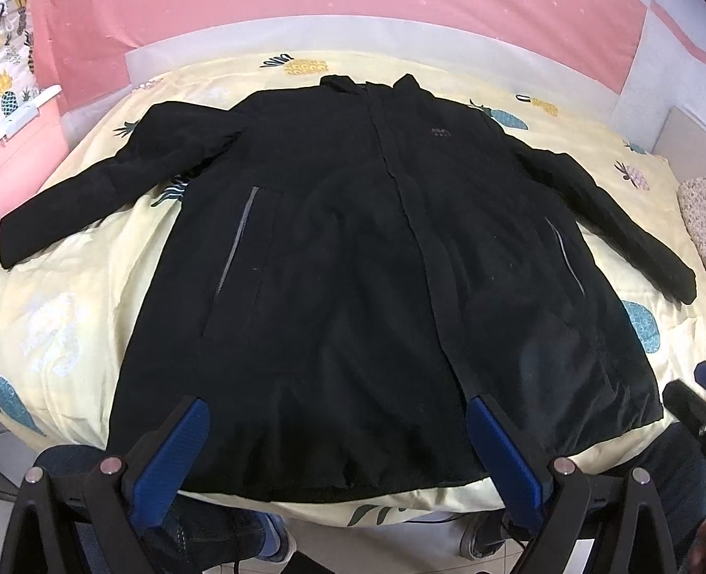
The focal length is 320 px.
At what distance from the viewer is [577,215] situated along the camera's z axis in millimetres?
390

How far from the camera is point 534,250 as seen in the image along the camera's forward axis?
0.288 metres

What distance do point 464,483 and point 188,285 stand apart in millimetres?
260

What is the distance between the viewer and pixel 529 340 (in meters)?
0.219

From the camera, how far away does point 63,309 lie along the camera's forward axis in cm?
23.0

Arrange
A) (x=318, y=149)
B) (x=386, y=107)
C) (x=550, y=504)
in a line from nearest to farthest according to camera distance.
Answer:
(x=550, y=504), (x=318, y=149), (x=386, y=107)

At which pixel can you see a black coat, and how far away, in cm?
[341, 260], 26.8 cm

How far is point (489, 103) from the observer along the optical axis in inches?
23.41

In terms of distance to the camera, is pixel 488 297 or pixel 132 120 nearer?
pixel 488 297

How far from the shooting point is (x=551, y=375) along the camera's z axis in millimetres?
206

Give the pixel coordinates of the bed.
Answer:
(57, 287)

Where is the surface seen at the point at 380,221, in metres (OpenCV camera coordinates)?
(0.027, -0.063, 0.299)

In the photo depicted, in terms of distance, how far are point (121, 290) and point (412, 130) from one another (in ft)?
1.367

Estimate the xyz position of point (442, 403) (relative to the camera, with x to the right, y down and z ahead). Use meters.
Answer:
(0.061, 0.076, 0.196)

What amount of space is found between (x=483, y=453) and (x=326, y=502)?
0.406 ft

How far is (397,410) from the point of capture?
193 mm

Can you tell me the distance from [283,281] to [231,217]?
97 mm

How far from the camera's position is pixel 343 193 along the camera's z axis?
31.9 centimetres

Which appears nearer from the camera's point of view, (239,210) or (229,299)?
(229,299)
